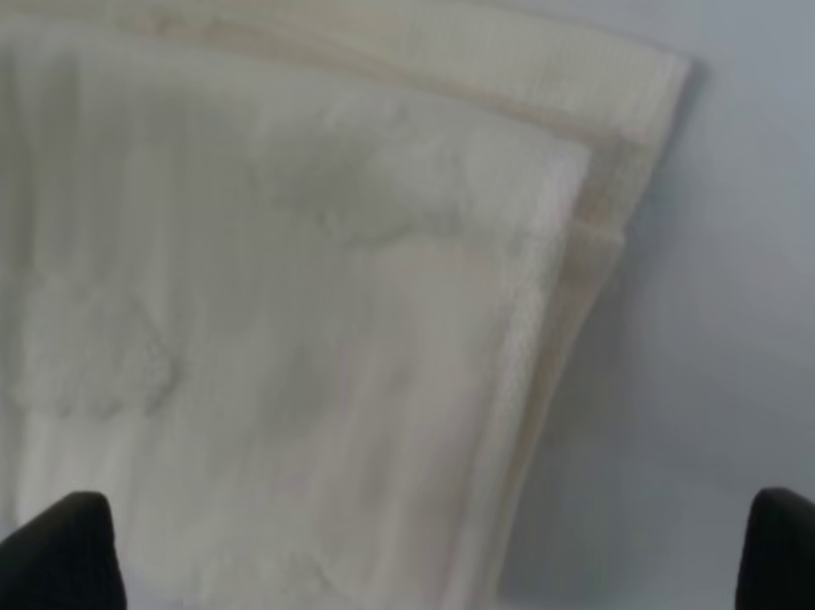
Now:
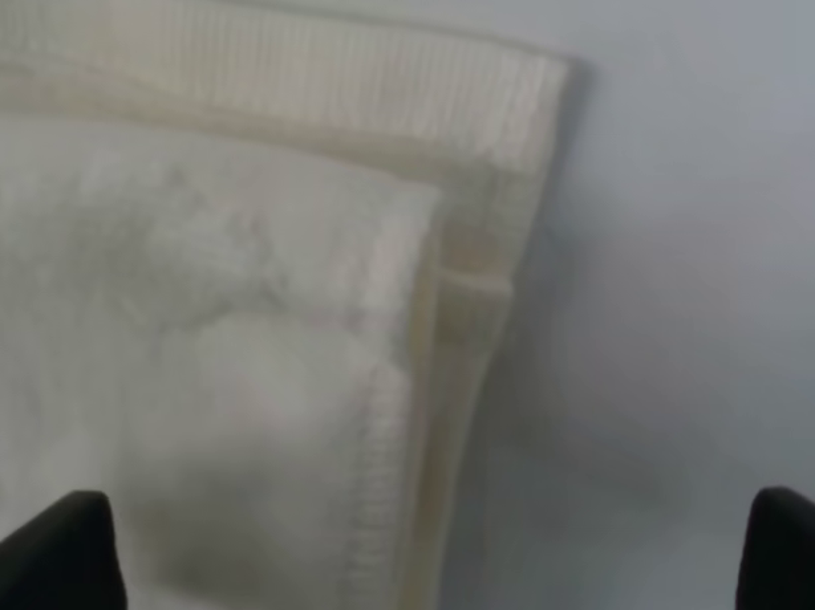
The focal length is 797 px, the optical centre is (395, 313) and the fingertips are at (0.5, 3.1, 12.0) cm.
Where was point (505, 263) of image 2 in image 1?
[618, 219]
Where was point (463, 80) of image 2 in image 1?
[608, 68]
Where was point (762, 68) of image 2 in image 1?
out of view
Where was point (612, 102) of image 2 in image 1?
[721, 95]
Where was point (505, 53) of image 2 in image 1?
[644, 50]
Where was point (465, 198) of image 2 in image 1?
[599, 161]
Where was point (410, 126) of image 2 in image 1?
[563, 100]
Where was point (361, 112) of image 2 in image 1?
[526, 86]
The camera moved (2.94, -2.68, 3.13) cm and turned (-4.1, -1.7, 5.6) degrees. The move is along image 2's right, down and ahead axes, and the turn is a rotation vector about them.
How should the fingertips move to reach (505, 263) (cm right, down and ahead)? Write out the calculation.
Same point in image 1: (618, 219)
Lens distortion: small
Without the rotation = (618, 219) rotated by (4.1, 1.7, -5.6) degrees = (633, 137)
Parallax in x = 633 - 505 = 128 px
Pixels from centre = 633 - 395 = 238 px
Depth = (focal length · move right - pixels from centre · move ahead) / parallax = (797 · 2.94 - 238 · 3.13) / 128 = (2343.18 - 744.94) / 128 = 1598.24 / 128 = 12.5 cm
Right of the camera = (x - centre x) · depth / focal length = (505 - 395) · 12.5 / 797 = 1.7 cm
Down from the camera = (y - centre y) · depth / focal length = (263 - 313) · 12.5 / 797 = -0.8 cm
From the fingertips = (right, down, depth) - fingertips = (1.7, -0.8, 12.5) - (0.5, 3.1, 12.0) = (1.2, -3.9, 0.5) cm
If I closed now, would that point be between the fingertips? no
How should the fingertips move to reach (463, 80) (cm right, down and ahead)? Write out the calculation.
Same point in image 1: (608, 68)
Lens distortion: small
Without the rotation = (608, 68) rotated by (4.1, 1.7, -5.6) degrees = (611, -20)
Parallax in x = 611 - 463 = 148 px
Pixels from centre = 611 - 395 = 216 px
Depth = (focal length · move right - pixels from centre · move ahead) / parallax = (797 · 2.94 - 216 · 3.13) / 148 = (2343.18 - 676.08) / 148 = 1667.1 / 148 = 11.3 cm
Right of the camera = (x - centre x) · depth / focal length = (463 - 395) · 11.3 / 797 = 1.0 cm
Down from the camera = (y - centre y) · depth / focal length = (80 - 313) · 11.3 / 797 = -3.3 cm
From the fingertips = (right, down, depth) - fingertips = (1.0, -3.3, 11.3) - (0.5, 3.1, 12.0) = (0.5, -6.4, -0.7) cm
If I closed now, would that point be between the fingertips? no
